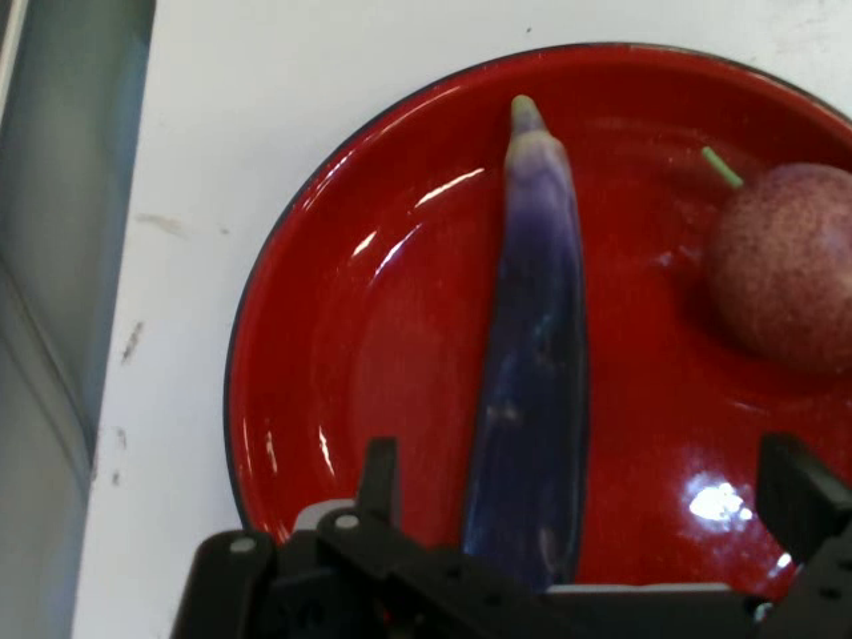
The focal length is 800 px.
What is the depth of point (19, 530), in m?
0.593
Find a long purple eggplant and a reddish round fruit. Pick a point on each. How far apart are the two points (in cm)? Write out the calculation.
Long purple eggplant: pixel (530, 439), depth ≈ 25.0 cm
Reddish round fruit: pixel (779, 252), depth ≈ 23.7 cm
Difference in the image plane ≈ 9.1 cm
Depth difference = 25.0 - 23.7 = 1.3 cm
Distance = sqrt(difference in the image plane^2 + depth difference^2) = sqrt(9.1^2 + 1.3^2) = 9.2 cm
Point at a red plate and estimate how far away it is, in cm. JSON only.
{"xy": [360, 340], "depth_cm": 30.7}
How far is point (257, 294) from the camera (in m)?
0.292
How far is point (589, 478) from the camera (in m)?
0.277
